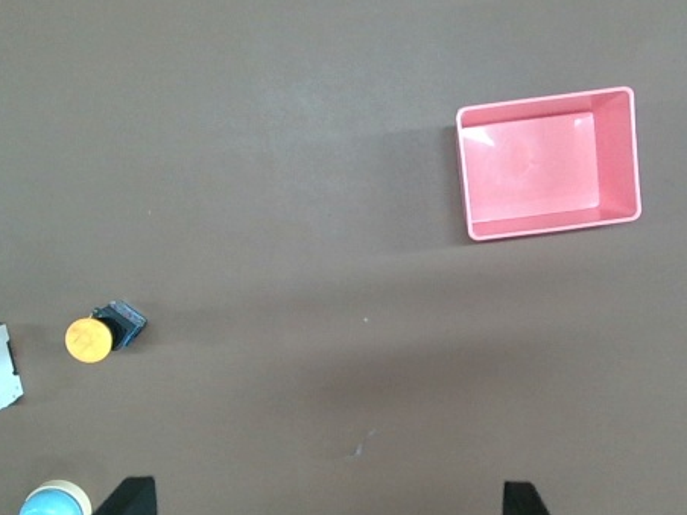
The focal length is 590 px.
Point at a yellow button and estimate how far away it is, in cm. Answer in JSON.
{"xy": [88, 339], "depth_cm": 49.7}
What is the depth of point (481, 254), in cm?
56.2
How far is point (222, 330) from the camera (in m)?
0.575
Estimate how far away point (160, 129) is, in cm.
54.5
